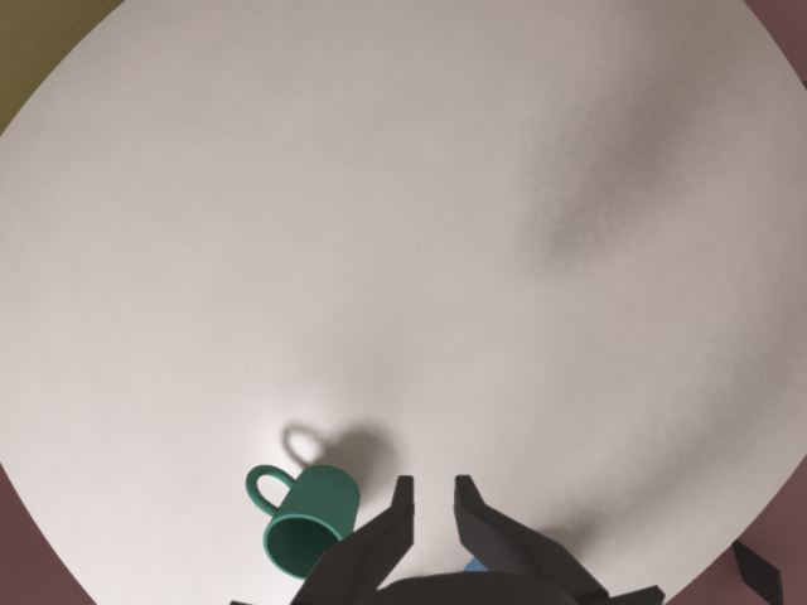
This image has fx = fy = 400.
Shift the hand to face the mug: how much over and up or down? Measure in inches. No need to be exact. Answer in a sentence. Move 3 inches to the left and 3 inches down to align with the mug.
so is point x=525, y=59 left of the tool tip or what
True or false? false
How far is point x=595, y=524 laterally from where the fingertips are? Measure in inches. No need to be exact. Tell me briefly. Roughly 7 inches to the right for point x=595, y=524.
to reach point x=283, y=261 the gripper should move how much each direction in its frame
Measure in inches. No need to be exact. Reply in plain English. Roughly 5 inches to the left, 5 inches up and 7 inches forward.
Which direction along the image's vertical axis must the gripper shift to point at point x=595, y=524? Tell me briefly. Down, in the image.
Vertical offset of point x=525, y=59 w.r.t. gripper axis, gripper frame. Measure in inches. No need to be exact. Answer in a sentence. Move 13 inches up.
